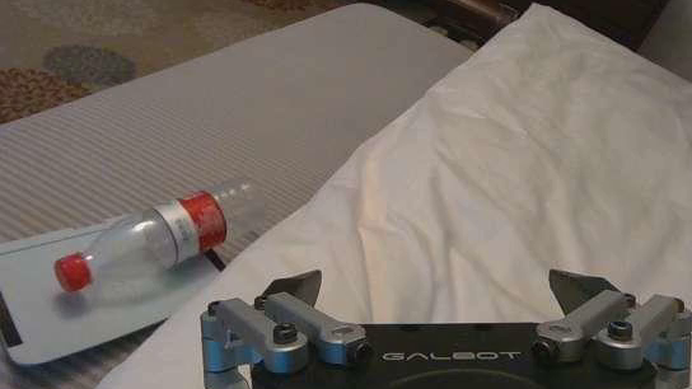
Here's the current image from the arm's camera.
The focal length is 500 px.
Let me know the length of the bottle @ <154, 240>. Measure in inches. ~8.2 in
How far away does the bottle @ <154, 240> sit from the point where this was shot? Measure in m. ~0.478 m
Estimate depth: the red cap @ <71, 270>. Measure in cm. ~43.0 cm
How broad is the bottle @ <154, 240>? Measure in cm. ~6.3 cm
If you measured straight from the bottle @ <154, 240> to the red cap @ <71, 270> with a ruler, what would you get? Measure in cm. ~7.1 cm
